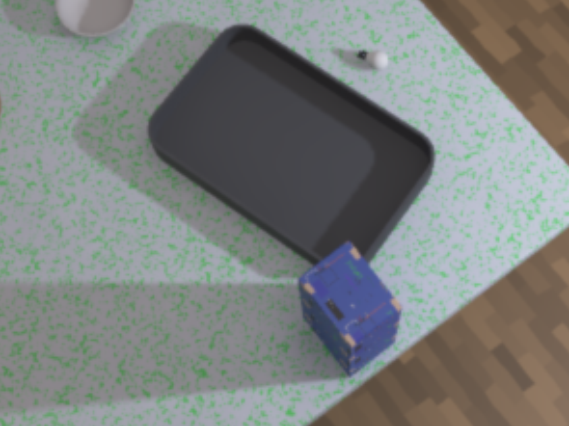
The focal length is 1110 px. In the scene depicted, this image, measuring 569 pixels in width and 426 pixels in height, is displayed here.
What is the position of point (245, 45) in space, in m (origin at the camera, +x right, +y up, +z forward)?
(-0.050, 0.214, 1.415)

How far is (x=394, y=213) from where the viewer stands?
1.334 metres

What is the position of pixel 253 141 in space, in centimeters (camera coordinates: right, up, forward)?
(-3.8, 8.8, 137.3)

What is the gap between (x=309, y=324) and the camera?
129.3 centimetres

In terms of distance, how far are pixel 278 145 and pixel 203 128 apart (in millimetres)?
97

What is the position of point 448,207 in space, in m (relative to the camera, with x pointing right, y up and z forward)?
(0.197, 0.007, 1.337)

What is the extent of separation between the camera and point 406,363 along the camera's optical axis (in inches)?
80.58

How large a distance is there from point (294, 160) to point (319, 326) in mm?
231

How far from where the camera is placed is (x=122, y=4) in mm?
1440

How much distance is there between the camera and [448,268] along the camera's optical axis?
51.68 inches

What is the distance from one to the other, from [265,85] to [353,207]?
0.196 m

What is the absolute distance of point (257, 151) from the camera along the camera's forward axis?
4.489 ft

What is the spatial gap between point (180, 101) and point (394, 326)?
1.341ft

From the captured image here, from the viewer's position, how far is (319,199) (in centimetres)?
134.5

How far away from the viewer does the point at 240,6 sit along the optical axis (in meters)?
1.437

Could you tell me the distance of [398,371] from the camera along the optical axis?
204.3 cm
